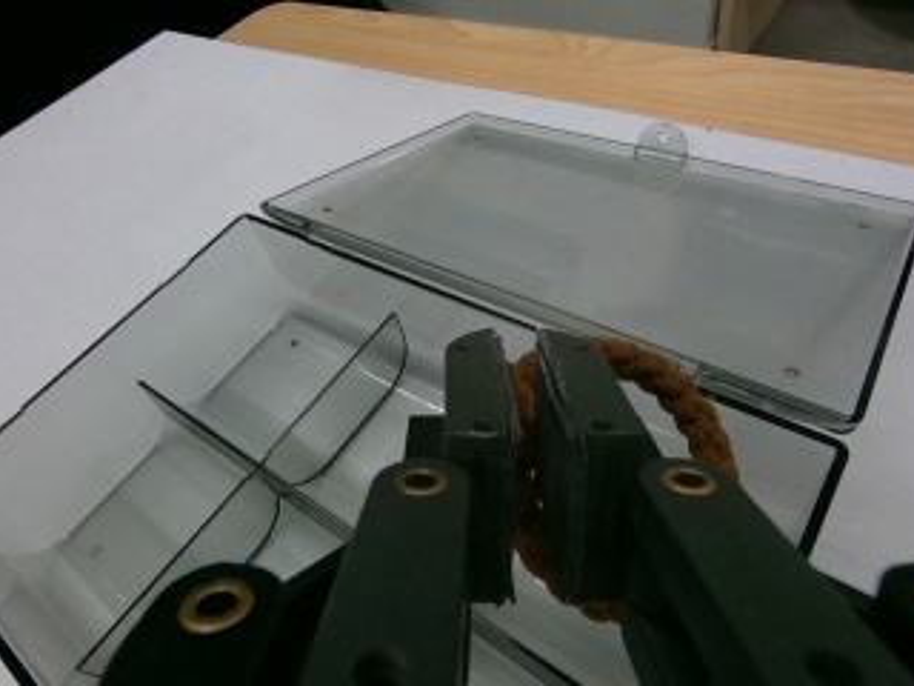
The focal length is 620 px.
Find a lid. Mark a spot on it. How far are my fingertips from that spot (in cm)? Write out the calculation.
Where the fingertips would meet: pixel (510, 378), depth ≈ 11.2 cm
Lid: pixel (732, 264), depth ≈ 20.3 cm
Ahead = object depth - fingertip depth = 20.3 - 11.2 = 9.1 cm
Right of the fingertips ≈ 8.0 cm
Down from the fingertips ≈ -3.2 cm
Total distance = sqrt(ahead^2 + right^2 + down^2) = sqrt(9.1^2 + 8.0^2 + (-3.2)^2) = 12.5 cm
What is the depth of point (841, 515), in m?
0.151
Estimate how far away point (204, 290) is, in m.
0.200
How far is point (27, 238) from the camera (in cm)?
31.2
